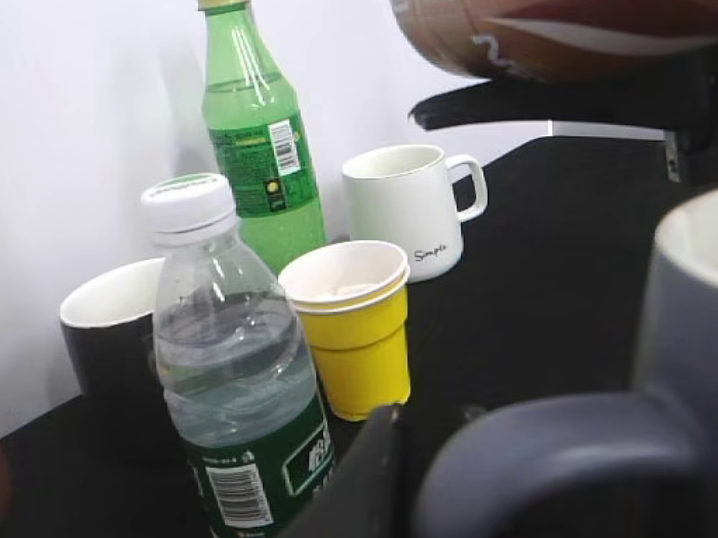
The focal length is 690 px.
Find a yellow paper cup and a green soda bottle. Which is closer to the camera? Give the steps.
Yellow paper cup: pixel (353, 326), depth ≈ 35.3 cm
Green soda bottle: pixel (259, 118), depth ≈ 42.8 cm
Depths: 35.3 < 42.8
Closer: yellow paper cup
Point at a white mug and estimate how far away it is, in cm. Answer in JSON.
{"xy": [405, 210], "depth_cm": 51.1}
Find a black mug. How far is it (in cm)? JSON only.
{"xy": [110, 339], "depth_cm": 35.4}
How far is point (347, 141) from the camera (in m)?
0.603
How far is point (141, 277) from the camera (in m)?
0.412
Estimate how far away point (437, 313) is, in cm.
47.5
